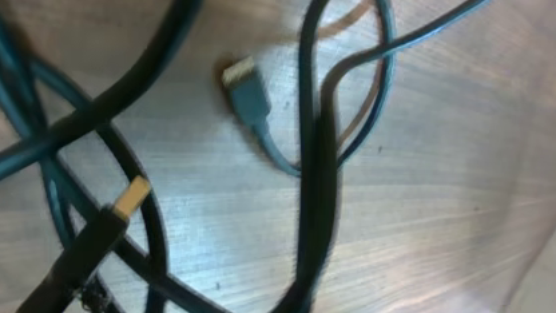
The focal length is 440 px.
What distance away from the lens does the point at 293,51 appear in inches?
7.48

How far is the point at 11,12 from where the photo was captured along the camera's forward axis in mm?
112

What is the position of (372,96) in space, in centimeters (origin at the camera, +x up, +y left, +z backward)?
(3.2, -5.1, -24.6)

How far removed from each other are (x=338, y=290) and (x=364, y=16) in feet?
0.685

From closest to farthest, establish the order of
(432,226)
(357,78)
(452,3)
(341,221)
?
(357,78) → (452,3) → (341,221) → (432,226)

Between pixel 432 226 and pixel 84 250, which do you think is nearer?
pixel 84 250

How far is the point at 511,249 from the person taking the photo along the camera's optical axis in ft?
2.211

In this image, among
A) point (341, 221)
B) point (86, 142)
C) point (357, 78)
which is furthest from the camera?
point (341, 221)

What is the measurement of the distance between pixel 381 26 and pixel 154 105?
12.6 cm

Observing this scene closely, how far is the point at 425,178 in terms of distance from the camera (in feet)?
1.125

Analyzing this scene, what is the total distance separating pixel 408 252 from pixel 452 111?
0.137 metres

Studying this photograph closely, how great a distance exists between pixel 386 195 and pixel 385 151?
0.146 feet

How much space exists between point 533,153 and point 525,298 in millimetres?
499

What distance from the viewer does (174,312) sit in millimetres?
213

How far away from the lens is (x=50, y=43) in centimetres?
12.2

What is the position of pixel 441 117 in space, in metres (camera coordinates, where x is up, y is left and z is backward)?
(0.027, -0.112, -0.313)

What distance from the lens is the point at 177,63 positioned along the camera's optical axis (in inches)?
6.05

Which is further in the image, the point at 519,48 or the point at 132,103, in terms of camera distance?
the point at 519,48

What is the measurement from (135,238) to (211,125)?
0.057 m

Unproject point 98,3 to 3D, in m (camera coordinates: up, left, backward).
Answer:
(0.046, 0.054, -0.127)

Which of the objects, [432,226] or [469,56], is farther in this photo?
[432,226]

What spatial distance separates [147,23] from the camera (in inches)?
5.52

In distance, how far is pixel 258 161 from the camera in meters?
0.206
